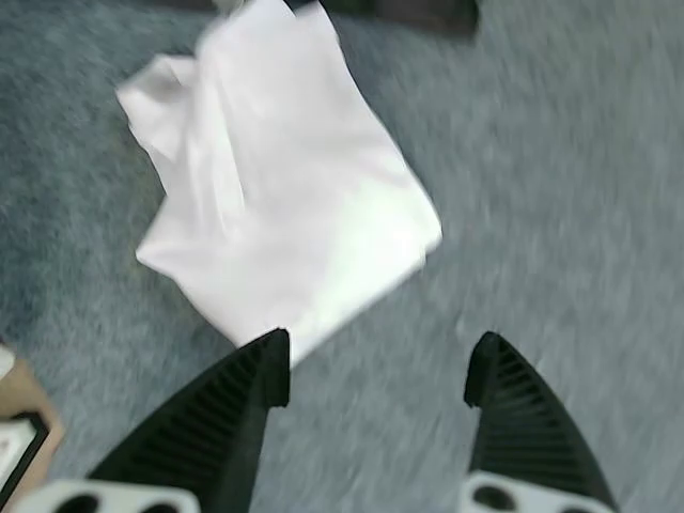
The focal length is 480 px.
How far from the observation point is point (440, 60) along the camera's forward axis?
32.3cm

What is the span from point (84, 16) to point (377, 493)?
33.0cm

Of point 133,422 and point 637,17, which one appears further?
point 637,17

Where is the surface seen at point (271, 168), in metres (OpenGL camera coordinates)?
(-0.033, 0.044, -0.258)

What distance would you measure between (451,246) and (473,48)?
135 mm

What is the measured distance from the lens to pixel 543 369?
11.98 inches

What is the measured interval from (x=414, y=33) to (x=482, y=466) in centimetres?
30.0

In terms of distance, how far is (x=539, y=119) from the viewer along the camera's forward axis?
1.073 feet

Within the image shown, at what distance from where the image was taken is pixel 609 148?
32.9 cm

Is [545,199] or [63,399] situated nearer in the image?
[63,399]

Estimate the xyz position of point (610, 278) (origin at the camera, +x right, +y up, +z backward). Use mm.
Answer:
(179, -17, -316)

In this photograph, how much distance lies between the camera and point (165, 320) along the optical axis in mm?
278

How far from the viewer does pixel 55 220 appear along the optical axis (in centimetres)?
27.7

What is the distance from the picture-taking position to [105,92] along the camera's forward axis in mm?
291

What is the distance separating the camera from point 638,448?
0.302 m

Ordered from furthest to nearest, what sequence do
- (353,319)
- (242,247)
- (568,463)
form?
1. (353,319)
2. (242,247)
3. (568,463)

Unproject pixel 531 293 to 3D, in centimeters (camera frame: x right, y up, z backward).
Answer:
(12.7, -2.7, -31.2)

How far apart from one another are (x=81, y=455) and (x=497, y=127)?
1.037ft

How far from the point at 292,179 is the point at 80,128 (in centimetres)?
13.3

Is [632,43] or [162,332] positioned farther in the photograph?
[632,43]

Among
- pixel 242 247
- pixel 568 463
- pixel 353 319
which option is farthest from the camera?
pixel 353 319

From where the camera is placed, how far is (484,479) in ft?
0.254
